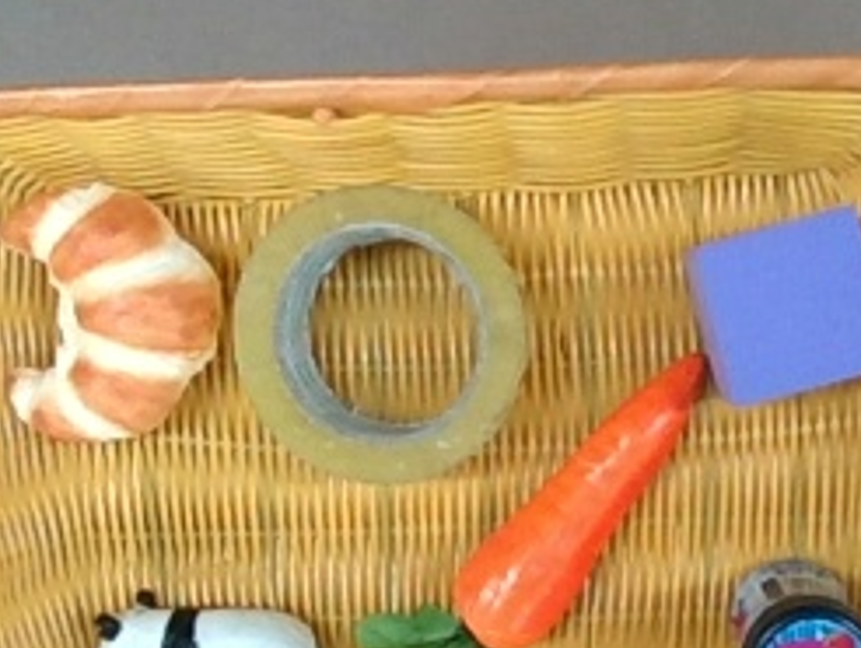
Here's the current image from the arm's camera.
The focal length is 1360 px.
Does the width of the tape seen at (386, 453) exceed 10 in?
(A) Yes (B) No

B

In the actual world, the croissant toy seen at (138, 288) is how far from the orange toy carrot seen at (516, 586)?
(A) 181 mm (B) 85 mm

A

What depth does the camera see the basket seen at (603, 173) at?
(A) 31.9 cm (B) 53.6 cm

B

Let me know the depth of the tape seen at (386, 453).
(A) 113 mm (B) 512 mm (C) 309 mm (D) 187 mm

B

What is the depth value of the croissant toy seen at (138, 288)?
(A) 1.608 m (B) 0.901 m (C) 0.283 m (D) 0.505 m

D

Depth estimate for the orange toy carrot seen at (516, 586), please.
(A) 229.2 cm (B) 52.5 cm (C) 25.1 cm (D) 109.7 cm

B

